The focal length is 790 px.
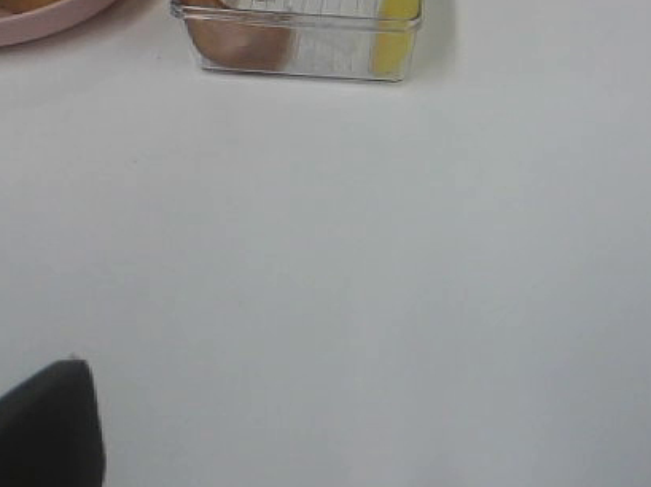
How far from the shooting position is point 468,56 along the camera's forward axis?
0.454 metres

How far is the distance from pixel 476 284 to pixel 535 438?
0.249 feet

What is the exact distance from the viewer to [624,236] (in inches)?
15.10

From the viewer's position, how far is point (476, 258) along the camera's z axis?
38.1cm

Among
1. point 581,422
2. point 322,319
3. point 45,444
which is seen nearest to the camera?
point 45,444

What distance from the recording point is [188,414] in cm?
34.7

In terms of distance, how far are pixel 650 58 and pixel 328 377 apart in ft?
0.883

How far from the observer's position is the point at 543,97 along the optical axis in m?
0.435

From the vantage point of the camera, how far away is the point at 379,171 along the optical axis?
412 mm

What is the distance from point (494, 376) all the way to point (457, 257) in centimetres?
6.2

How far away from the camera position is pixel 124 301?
0.377 meters

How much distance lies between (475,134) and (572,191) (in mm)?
61

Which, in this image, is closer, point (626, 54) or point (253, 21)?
point (253, 21)

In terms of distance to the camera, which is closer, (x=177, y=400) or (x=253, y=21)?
(x=177, y=400)

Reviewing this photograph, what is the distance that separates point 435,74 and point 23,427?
379mm

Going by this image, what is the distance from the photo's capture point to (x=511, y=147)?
41.7 cm

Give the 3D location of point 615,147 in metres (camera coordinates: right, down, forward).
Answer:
(0.155, -0.051, 0.414)

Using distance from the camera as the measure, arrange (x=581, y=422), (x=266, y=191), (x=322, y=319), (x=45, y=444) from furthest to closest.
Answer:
(x=266, y=191)
(x=322, y=319)
(x=581, y=422)
(x=45, y=444)

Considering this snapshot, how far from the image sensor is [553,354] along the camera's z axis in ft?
1.156

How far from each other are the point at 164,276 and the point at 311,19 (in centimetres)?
14.7

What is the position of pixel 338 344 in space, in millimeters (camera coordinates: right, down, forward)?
(6, 45, 360)

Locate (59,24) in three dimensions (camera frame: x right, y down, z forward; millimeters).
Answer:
(-149, -124, 459)

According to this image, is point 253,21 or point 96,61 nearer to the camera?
point 253,21
